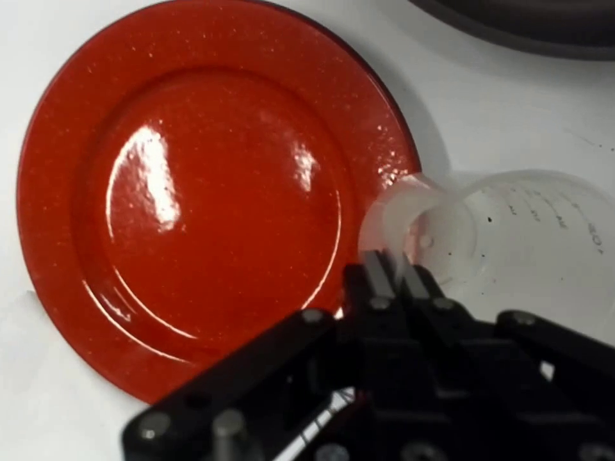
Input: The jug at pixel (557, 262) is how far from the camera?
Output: 0.218 meters
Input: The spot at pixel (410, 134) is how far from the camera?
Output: 0.260 meters
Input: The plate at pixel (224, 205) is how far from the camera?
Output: 0.302 meters
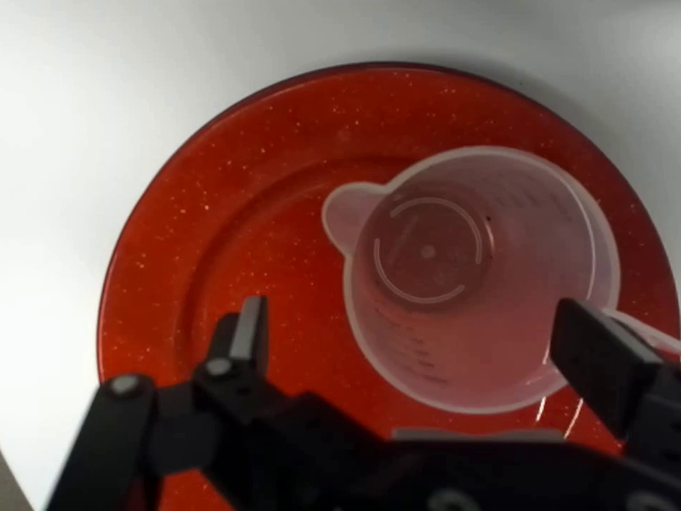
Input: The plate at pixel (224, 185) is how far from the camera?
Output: 0.226 meters
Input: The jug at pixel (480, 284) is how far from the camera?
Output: 0.242 meters
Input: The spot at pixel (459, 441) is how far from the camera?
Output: 0.099 meters
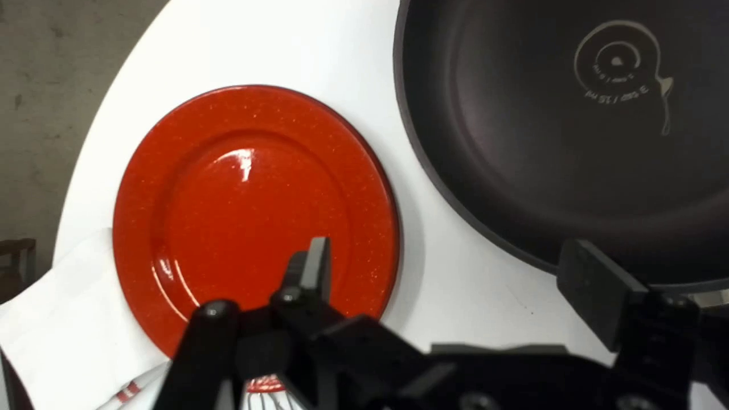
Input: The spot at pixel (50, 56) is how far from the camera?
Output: 1.403 meters
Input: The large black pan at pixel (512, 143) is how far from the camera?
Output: 0.321 meters
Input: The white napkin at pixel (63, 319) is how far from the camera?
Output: 0.409 meters
